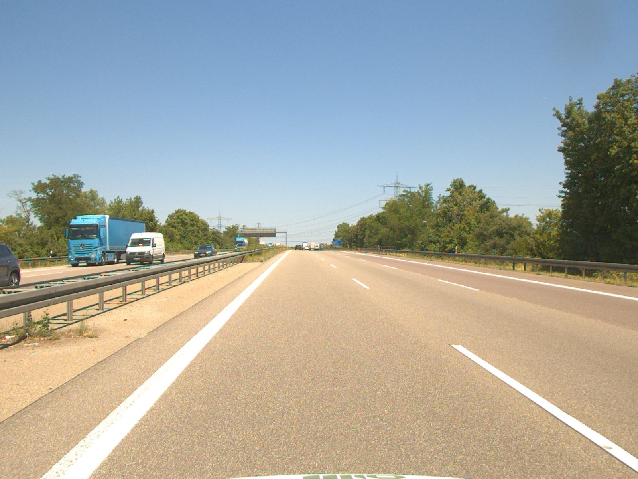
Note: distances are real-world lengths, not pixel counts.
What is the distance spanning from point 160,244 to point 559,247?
31.4 m

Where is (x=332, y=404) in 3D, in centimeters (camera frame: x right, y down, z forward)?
(13, 149, 609)

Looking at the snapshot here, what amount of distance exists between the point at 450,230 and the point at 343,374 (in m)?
67.8

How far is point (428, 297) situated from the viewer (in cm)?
1837

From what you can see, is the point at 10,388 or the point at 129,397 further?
the point at 10,388

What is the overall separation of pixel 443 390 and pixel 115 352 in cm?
457

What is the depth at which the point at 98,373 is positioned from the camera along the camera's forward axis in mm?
7488

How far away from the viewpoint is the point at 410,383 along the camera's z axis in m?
7.07

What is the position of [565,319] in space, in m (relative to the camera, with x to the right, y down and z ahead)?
(5.16, 1.59, 13.48)

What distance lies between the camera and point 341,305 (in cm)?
1555

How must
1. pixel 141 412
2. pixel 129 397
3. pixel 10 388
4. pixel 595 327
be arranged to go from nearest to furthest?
pixel 141 412 < pixel 129 397 < pixel 10 388 < pixel 595 327

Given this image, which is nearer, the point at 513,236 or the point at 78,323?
the point at 78,323

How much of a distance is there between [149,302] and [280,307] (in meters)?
3.87

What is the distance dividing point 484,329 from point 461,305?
474 cm

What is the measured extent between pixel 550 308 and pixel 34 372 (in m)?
12.2

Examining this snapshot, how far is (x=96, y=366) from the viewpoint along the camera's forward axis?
7790 mm

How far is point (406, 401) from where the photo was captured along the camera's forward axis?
245 inches

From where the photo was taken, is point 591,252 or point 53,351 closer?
point 53,351

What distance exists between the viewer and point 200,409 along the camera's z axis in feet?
19.4

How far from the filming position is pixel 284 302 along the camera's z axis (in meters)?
16.3

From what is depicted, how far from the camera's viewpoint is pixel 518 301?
17484mm

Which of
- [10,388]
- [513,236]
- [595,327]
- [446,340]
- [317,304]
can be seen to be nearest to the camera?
[10,388]

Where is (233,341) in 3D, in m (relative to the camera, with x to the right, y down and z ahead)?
(-1.33, 1.50, 9.94)
